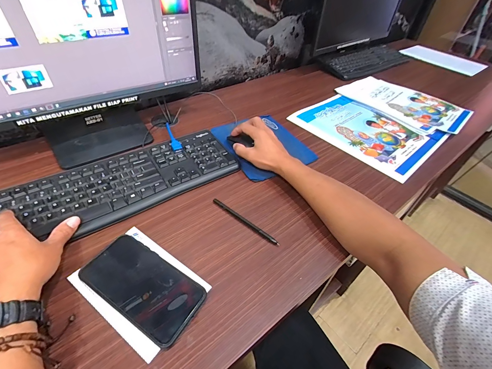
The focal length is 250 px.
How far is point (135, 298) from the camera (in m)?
0.33
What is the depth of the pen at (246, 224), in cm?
42.3
